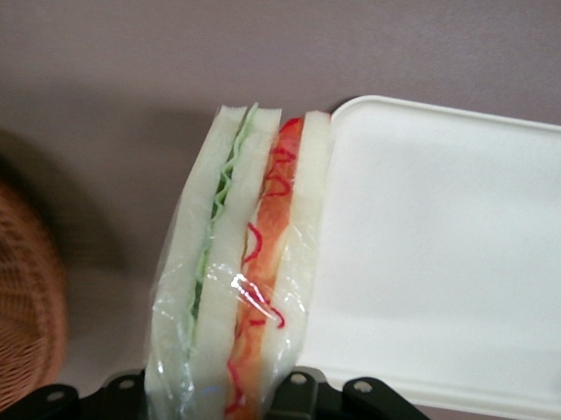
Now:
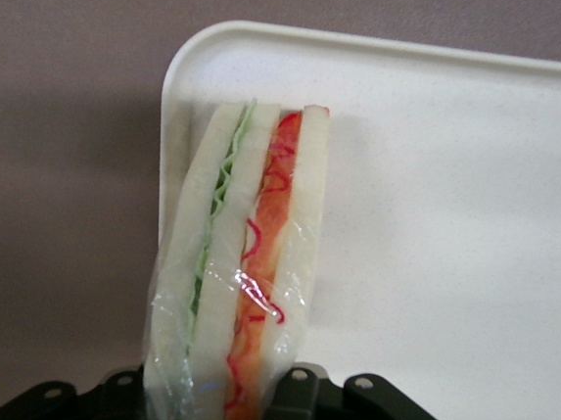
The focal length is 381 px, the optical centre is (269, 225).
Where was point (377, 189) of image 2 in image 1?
[444, 193]
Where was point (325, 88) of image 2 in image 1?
[419, 131]
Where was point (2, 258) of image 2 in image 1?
hidden
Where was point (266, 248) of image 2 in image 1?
moved
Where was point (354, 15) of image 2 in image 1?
[441, 88]
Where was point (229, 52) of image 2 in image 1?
[363, 107]
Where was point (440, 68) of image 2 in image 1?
[490, 121]
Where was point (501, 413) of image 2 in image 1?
[512, 342]
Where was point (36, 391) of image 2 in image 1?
on the gripper
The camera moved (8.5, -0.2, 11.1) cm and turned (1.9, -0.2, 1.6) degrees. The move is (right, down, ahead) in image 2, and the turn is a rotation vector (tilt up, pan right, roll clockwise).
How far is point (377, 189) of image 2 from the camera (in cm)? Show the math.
In image 1: (444, 193)
Lens distortion: small
Without the rotation = (444, 193) rotated by (-1.9, 0.2, -1.6) degrees = (444, 201)
Parallax in x = 444 - 377 = 67 px
Pixels from centre = 444 - 269 = 175 px
Depth = (focal length * move right - pixels from centre * move ahead) / parallax = (381 * 8.5 - 175 * 11.1) / 67 = (3238.5 - 1942.5) / 67 = 1296 / 67 = 19.3 cm
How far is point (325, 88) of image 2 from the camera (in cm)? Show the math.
In image 1: (419, 131)
Lens distortion: small
Without the rotation = (419, 131) rotated by (-1.9, 0.2, -1.6) degrees = (417, 140)
Parallax in x = 417 - 325 = 92 px
Pixels from centre = 417 - 269 = 148 px
Depth = (focal length * move right - pixels from centre * move ahead) / parallax = (381 * 8.5 - 148 * 11.1) / 92 = (3238.5 - 1642.8) / 92 = 1595.7 / 92 = 17.3 cm
